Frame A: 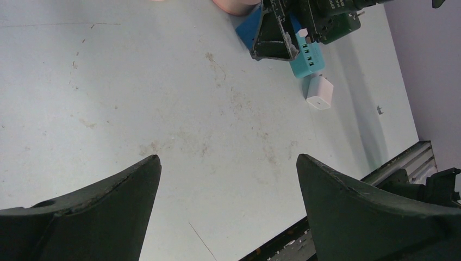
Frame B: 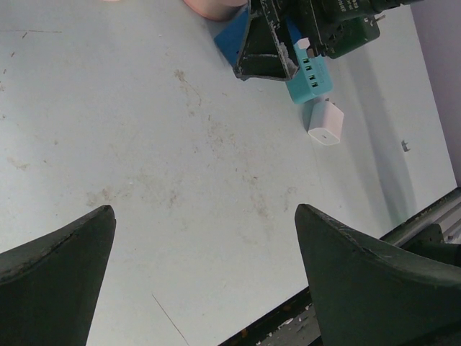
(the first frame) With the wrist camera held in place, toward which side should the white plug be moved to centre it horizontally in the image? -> Left.
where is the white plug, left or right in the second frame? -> Right.
